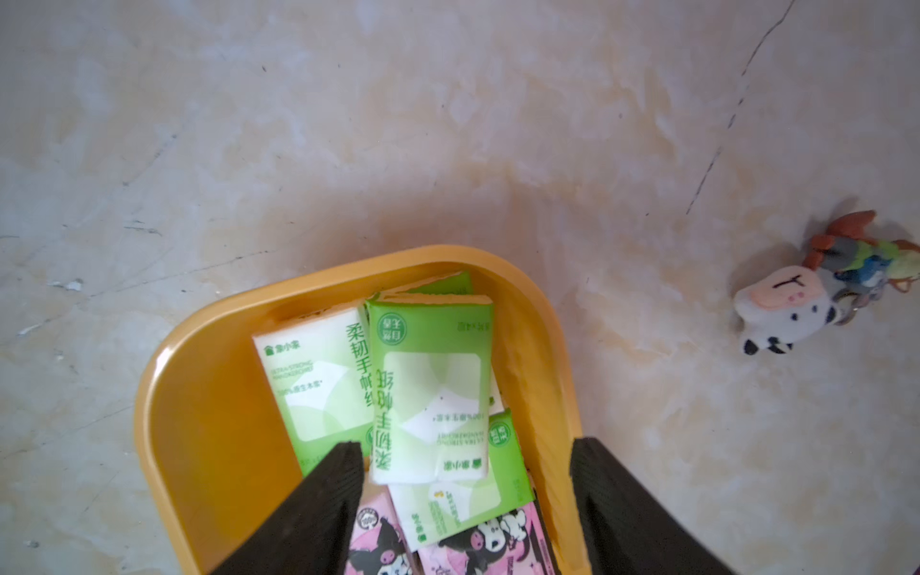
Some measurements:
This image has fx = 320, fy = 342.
(1) Suppose a bug flipped the camera feed horizontally. Would the small keychain trinket located at 806,293 then show up to the left or right of the green packet located at 431,387?
Solution: Left.
(2) When swapping the small keychain trinket located at 806,293 and the green packet located at 431,387, which object travels toward the right of the frame: the green packet located at 431,387 or the small keychain trinket located at 806,293?
Solution: The green packet.
(3) To keep the part of the yellow-orange storage box located at 198,349 in the shot while discarding one half, right or left, which half goes?
Solution: Right.
